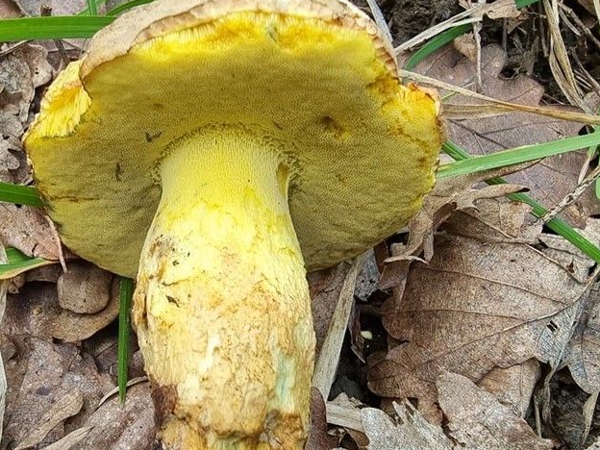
Estimate how far the mushroom cap @ <250, 87> lies from the dry brown leaf @ <490, 312> in the physical scene. (Unit: centimeters) Return JSON.
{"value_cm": 7.8}
Given the mushroom cap and the dry brown leaf @ <490, 312>, return the one closer to the camera. Return JSON.
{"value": "mushroom cap"}
